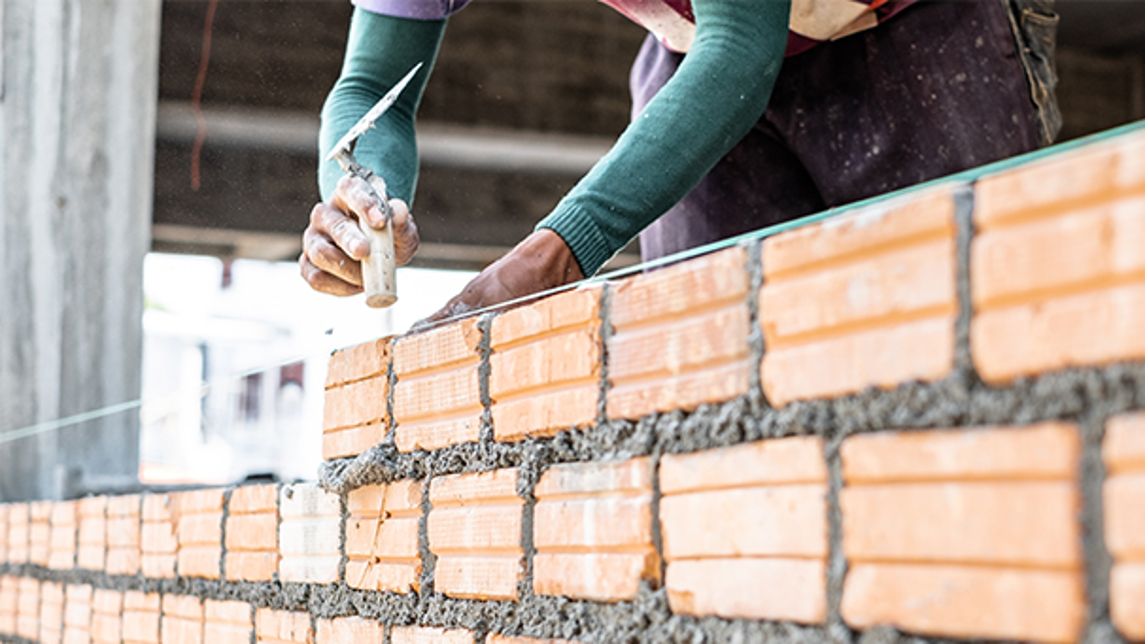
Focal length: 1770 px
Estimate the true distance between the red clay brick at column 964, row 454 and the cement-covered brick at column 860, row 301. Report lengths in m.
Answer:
Somewhere around 0.083 metres.
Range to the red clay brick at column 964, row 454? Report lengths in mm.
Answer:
Somewhere near 721 millimetres.
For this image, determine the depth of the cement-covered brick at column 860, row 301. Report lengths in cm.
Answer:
Roughly 76.2 centimetres from the viewpoint.
